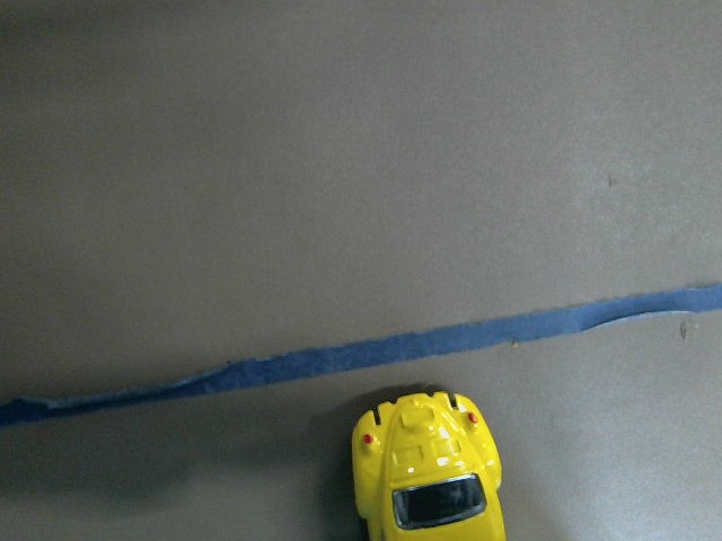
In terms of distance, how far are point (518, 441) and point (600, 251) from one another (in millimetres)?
72

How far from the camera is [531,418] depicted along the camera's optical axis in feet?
0.60

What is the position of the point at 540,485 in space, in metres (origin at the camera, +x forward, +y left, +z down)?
(0.190, -0.065, 0.079)

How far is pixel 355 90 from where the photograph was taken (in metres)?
0.15

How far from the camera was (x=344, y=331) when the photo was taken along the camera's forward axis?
166mm

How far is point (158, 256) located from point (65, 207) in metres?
0.03

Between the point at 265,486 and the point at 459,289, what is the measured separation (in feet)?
0.30

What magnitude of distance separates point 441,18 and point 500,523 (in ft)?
0.48

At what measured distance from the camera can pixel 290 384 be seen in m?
0.17

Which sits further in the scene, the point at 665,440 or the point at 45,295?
the point at 665,440

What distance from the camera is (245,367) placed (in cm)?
16.5

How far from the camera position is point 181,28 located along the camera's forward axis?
14.0 centimetres

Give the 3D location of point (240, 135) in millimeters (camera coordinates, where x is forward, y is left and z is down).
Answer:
(149, 35, -38)

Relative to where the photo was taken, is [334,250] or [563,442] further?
[563,442]

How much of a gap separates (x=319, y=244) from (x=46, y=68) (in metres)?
0.09

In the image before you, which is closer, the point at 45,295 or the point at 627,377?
the point at 45,295

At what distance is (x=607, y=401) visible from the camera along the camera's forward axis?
7.29 inches

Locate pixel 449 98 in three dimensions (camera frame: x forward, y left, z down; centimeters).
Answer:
(15.4, -2.6, -5.0)

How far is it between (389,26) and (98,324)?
0.12 metres

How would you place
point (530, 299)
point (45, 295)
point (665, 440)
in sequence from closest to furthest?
point (45, 295), point (530, 299), point (665, 440)

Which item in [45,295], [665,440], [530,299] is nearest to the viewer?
[45,295]

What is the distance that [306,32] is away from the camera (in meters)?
0.14

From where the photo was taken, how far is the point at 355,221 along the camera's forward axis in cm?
15.9
